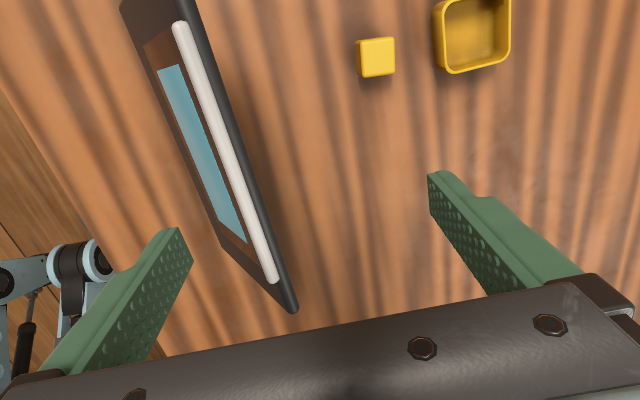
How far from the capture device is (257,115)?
30.9 centimetres

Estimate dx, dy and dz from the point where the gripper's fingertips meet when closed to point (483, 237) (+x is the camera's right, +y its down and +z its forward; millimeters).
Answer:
(54, 2, -53)

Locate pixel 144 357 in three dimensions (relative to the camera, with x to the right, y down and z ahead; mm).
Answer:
(-57, 51, 110)

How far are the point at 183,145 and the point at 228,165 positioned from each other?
111 mm

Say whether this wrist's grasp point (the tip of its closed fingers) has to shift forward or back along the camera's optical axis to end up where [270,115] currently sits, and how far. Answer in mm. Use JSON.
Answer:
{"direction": "forward", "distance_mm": 158}

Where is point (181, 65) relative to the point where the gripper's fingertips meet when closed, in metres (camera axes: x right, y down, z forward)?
(-0.068, -0.081, 0.031)

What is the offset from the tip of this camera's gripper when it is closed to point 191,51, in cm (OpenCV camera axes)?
(-5.3, -7.8, 0.5)

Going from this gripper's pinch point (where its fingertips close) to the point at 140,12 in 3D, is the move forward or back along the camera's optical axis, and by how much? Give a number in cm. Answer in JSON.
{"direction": "forward", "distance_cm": 5.1}

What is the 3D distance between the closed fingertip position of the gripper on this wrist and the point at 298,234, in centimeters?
21.5

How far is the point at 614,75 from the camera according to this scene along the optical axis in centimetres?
32.0

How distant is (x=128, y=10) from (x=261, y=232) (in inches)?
6.80

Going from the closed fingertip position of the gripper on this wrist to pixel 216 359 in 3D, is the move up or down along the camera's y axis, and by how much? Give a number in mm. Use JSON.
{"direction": "down", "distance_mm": 21}

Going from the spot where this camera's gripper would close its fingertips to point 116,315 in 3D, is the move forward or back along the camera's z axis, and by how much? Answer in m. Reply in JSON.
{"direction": "back", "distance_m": 0.050}

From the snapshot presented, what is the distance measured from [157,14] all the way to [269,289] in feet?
0.60

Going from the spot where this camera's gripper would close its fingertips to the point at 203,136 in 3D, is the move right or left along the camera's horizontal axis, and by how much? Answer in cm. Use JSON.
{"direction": "left", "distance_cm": 6.5}

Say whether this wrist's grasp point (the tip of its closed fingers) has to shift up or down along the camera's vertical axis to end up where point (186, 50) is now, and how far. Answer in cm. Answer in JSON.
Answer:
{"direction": "up", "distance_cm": 7.8}

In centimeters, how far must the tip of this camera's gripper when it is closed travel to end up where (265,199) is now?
19.9

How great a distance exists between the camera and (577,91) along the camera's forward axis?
0.32 metres

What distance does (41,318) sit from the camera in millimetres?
1286

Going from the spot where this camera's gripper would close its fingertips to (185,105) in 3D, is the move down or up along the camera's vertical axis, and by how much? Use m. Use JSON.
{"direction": "up", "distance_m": 0.067}
